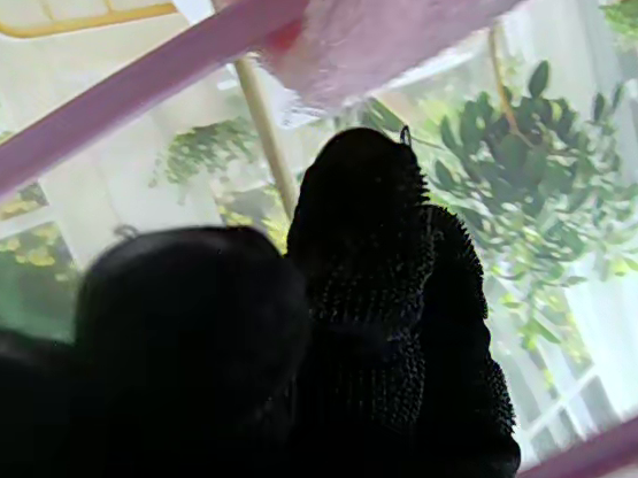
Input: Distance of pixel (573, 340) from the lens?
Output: 0.759m.
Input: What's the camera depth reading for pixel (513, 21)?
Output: 0.749m.
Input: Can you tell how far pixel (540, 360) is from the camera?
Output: 0.725m.
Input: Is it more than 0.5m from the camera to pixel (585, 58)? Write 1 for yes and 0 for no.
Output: 1
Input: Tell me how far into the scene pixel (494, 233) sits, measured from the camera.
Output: 0.741m.
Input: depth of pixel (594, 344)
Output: 0.776m.
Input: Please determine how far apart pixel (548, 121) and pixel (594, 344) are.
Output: 0.285m.
